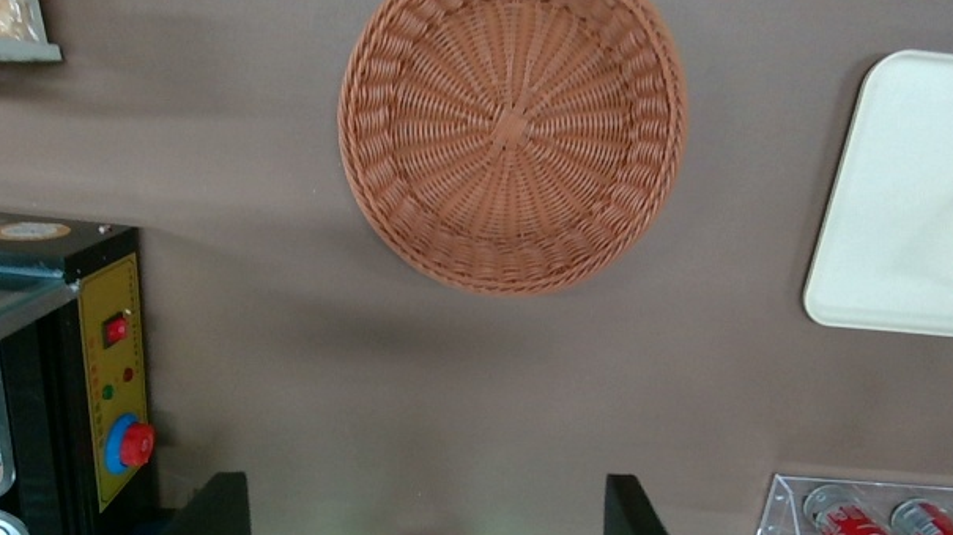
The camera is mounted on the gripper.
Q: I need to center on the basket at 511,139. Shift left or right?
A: Right
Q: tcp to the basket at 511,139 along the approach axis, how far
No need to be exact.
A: Approximately 17 in
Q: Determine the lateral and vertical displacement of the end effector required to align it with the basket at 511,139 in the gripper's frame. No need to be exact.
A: 2 in right / 5 in up
